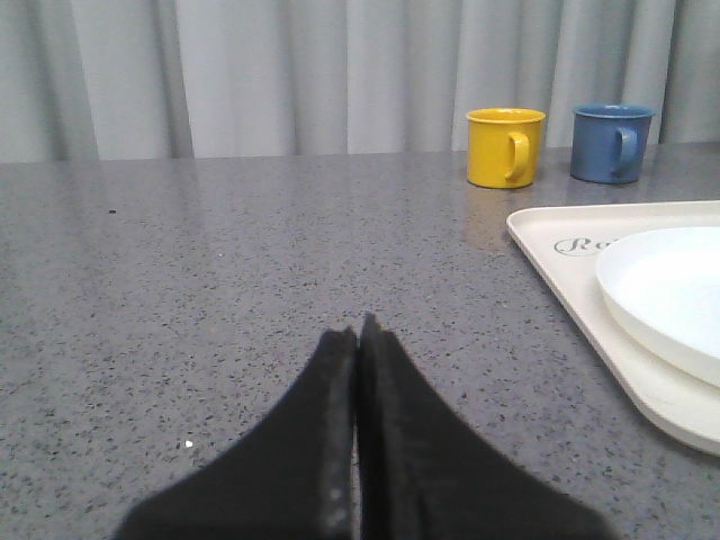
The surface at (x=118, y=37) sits 25.8 in from the camera.
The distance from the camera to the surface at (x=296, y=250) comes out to 16.4 in.
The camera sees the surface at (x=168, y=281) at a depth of 14.7 in.
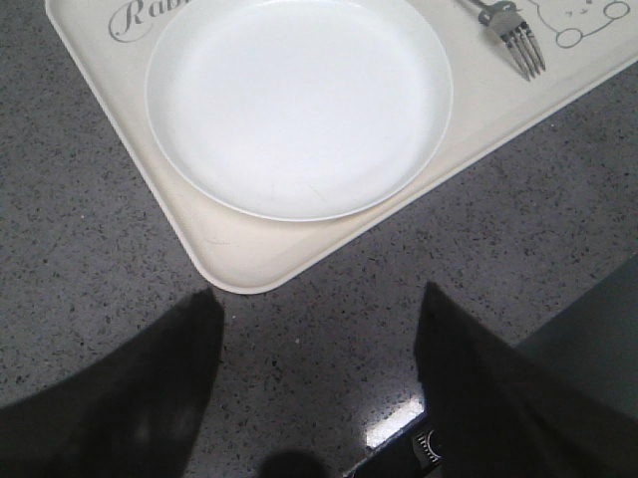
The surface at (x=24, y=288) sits 10.5 in from the camera.
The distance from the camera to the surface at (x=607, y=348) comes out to 10.3 in.
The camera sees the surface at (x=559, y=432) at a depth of 2.6 in.
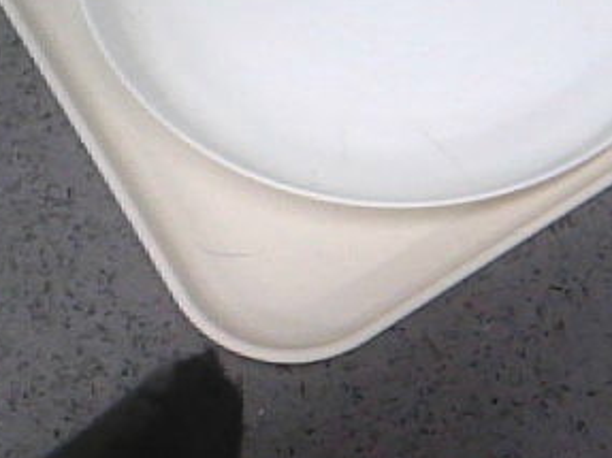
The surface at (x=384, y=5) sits 11.9 in from the camera.
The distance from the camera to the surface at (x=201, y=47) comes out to 11.9 in.
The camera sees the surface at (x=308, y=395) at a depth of 10.6 in.
